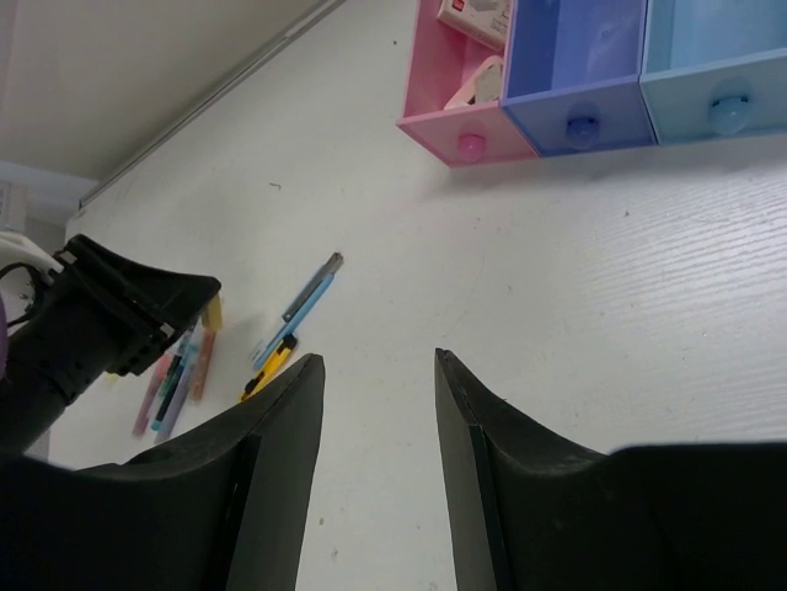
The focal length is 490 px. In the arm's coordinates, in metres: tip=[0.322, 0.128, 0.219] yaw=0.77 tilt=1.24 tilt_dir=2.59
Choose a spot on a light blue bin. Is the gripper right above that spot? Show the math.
Light blue bin: at (715, 68)
Spot straight below the gripper: (571, 402)
Gap right in the picture ≈ 0.105 m
Gap up in the picture ≈ 0.141 m
Picture right, in the arm's axes = (cos(yaw), sin(yaw)) = (cos(0.77), sin(0.77)) = (0.718, 0.696)
Picture up, in the arm's axes = (-sin(yaw), cos(yaw)) = (-0.696, 0.718)
Move = gap right × picture right + gap up × picture up = 0.105 × (0.718, 0.696) + 0.141 × (-0.696, 0.718) = (-0.023, 0.174) m
New position = tip + move = (0.322, 0.128) + (-0.023, 0.174) = (0.299, 0.302) m
Length of the move = √((-0.023)² + 0.174²) = 0.176 m
Lined up (within 0.02 m)? 0.176 ≥ 0.02, so no
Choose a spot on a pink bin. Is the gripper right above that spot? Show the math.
Pink bin: at (474, 134)
Spot straight below the gripper: (571, 402)
Gap right in the picture ≈ -0.029 m
Gap up in the picture ≈ 0.173 m
Picture right, in the arm's axes = (cos(yaw), sin(yaw)) = (cos(0.77), sin(0.77)) = (0.718, 0.696)
Picture up, in the arm's axes = (-sin(yaw), cos(yaw)) = (-0.696, 0.718)
Move = gap right × picture right + gap up × picture up = -0.029 × (0.718, 0.696) + 0.173 × (-0.696, 0.718) = (-0.141, 0.104) m
New position = tip + move = (0.322, 0.128) + (-0.141, 0.104) = (0.181, 0.232) m
Length of the move = √((-0.141)² + 0.104²) = 0.175 m
Lined up (within 0.02 m)? 0.175 ≥ 0.02, so no
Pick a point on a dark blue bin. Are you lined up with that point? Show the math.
Dark blue bin: at (572, 92)
Spot straight below the gripper: (571, 402)
Gap right in the picture ≈ 0.042 m
Gap up in the picture ≈ 0.156 m
Picture right, in the arm's axes = (cos(yaw), sin(yaw)) = (cos(0.77), sin(0.77)) = (0.718, 0.696)
Picture up, in the arm's axes = (-sin(yaw), cos(yaw)) = (-0.696, 0.718)
Move = gap right × picture right + gap up × picture up = 0.042 × (0.718, 0.696) + 0.156 × (-0.696, 0.718) = (-0.078, 0.141) m
New position = tip + move = (0.322, 0.128) + (-0.078, 0.141) = (0.244, 0.269) m
Length of the move = √((-0.078)² + 0.141²) = 0.161 m
Lined up (within 0.02 m)? 0.161 ≥ 0.02, so no
